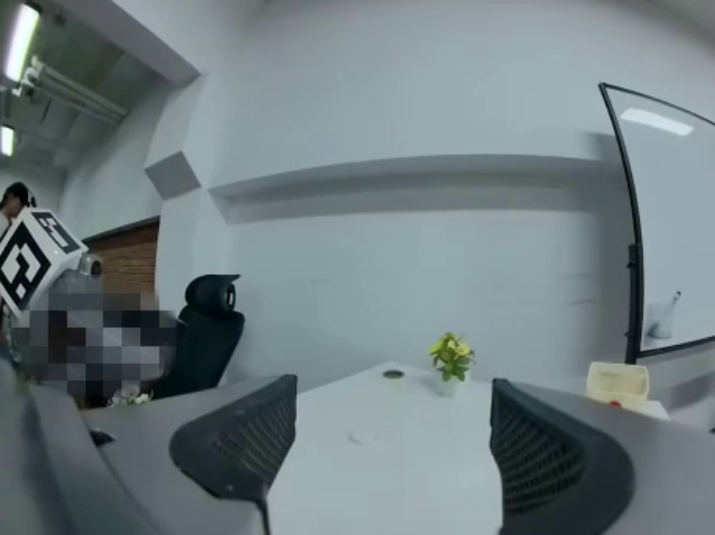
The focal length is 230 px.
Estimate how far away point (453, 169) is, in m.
0.866
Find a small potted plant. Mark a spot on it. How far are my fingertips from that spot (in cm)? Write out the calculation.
Where the fingertips would meet: at (380, 377), depth ~ 10.7 cm
Small potted plant: at (450, 354), depth ~ 53.2 cm
Ahead = object depth - fingertip depth = 53.2 - 10.7 = 42.5 cm
Right of the fingertips ~ 13.9 cm
Down from the fingertips ~ 15.7 cm
Total distance = sqrt(ahead**2 + right**2 + down**2) = sqrt(42.5**2 + 13.9**2 + 15.7**2) = 47.4 cm
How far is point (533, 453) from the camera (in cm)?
5.3
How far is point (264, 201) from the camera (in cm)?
104.5
